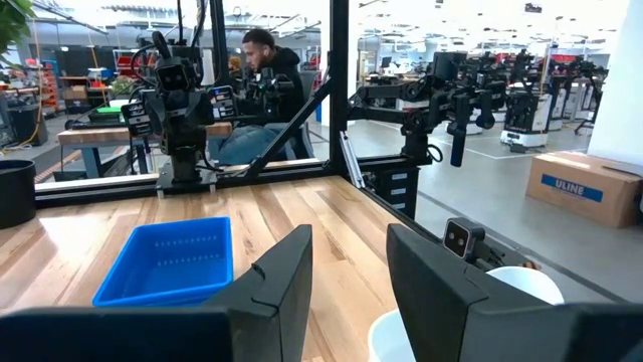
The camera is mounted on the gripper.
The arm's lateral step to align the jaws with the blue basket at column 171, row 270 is 8 in left.
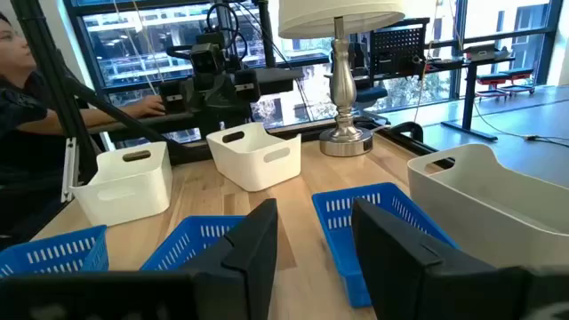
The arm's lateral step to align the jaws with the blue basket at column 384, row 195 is 5 in right.
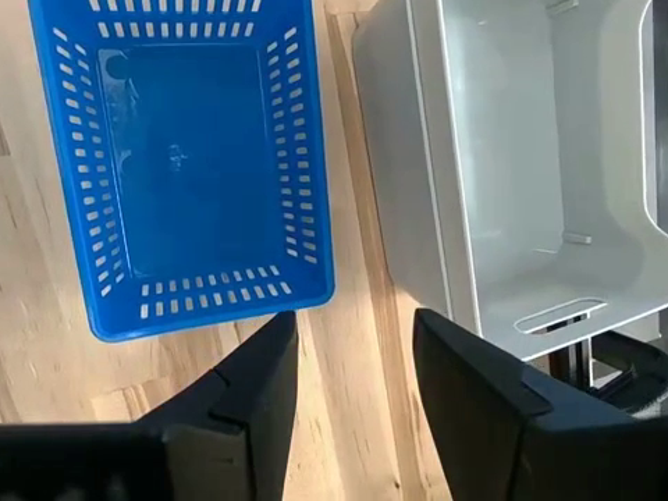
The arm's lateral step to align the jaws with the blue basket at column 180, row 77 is 3 in left.
